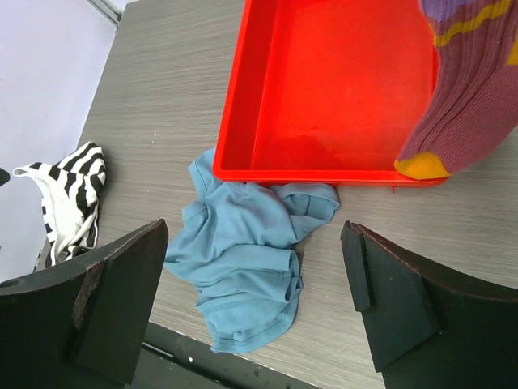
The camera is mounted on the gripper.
Tell me the gap between the fingertips and the red tray at (x=333, y=77). Give it in cm. Answer: 40.5
Is the striped sock at (x=472, y=113) beyond where the jaws end up after a 20 centimetres advance along their pointing direction? Answer: no
The striped sock at (x=472, y=113), left or right of the fingertips, and how much (cm)? Positive means right. Answer: 14.7
